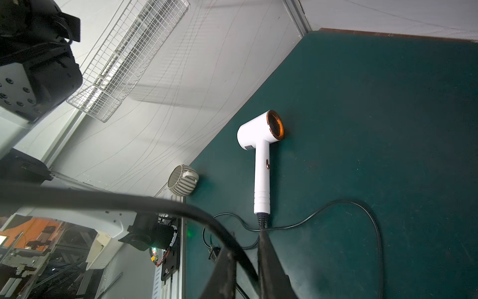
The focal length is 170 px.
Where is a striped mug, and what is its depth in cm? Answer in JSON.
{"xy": [185, 177], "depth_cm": 57.9}
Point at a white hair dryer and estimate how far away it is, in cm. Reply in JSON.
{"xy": [263, 131], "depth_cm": 41.8}
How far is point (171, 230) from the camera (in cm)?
54.1
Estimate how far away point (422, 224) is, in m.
0.212
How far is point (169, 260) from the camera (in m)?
0.495
